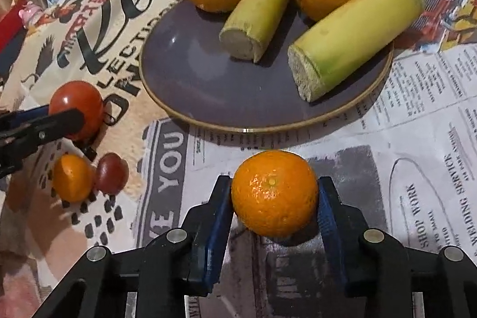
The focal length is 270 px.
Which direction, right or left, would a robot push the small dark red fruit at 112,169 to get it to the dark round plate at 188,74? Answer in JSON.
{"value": "right"}
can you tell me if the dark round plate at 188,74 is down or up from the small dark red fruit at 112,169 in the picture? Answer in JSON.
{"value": "up"}
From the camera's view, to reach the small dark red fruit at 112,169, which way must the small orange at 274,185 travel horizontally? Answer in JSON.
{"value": "left"}
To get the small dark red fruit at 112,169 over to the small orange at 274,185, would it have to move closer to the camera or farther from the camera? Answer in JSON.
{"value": "closer"}
